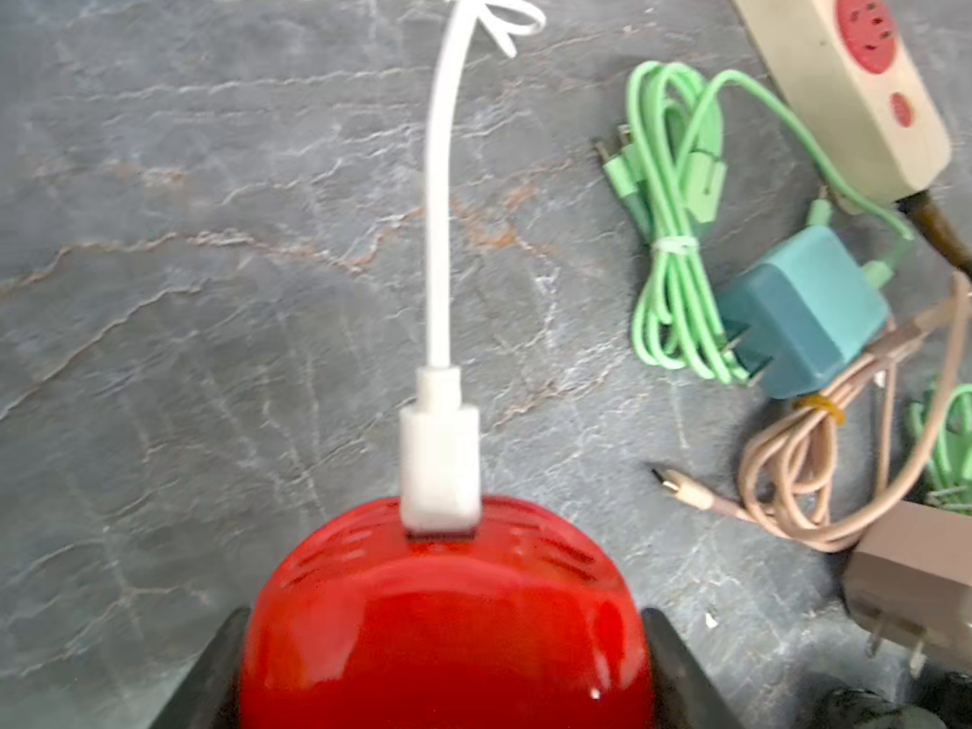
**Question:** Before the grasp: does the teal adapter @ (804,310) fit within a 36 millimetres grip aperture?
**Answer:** no

